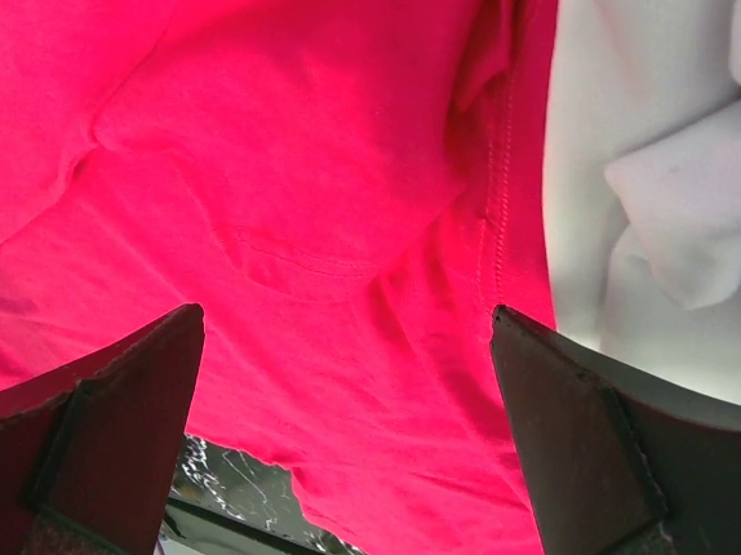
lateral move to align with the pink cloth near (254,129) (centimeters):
3 left
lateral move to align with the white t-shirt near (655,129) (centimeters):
6 right
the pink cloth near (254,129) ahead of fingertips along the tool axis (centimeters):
7
